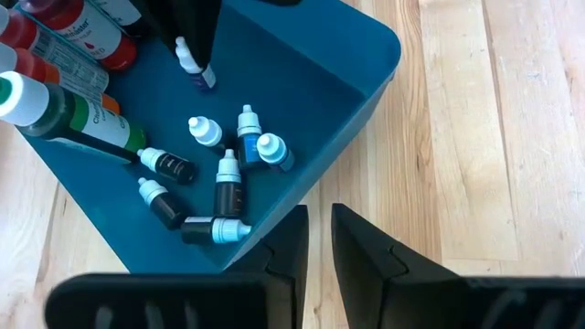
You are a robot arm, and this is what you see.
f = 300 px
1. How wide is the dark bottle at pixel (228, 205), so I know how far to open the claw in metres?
~0.017 meters
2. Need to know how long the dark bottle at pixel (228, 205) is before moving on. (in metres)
~0.048 meters
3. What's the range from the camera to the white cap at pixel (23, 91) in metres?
~0.158 meters
